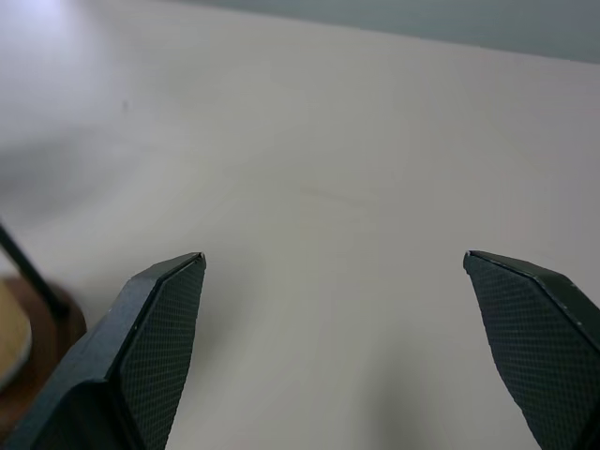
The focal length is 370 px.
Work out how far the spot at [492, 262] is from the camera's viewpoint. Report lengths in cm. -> ~8.9 centimeters.
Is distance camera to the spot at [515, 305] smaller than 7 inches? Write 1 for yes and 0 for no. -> 1
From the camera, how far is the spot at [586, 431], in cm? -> ~6.2 centimeters.
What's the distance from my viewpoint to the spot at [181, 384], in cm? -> ~8.1 centimeters.
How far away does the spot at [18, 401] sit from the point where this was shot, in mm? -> ~170 millimeters.
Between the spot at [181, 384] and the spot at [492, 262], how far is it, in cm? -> ~7.8 centimeters.
